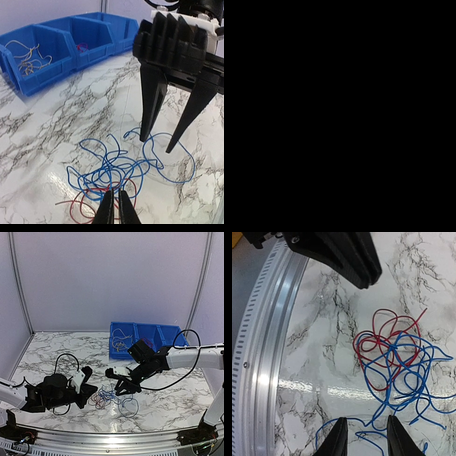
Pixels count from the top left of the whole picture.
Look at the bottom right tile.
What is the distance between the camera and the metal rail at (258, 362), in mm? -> 220
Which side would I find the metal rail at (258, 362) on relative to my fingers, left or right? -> left
